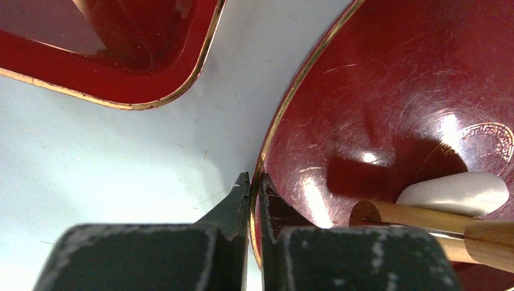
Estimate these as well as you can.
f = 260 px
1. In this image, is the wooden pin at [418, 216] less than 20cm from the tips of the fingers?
Yep.
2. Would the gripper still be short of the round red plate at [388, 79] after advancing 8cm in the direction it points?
Nope.
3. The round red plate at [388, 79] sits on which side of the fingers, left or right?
Right.
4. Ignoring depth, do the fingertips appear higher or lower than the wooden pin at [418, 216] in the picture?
Higher.
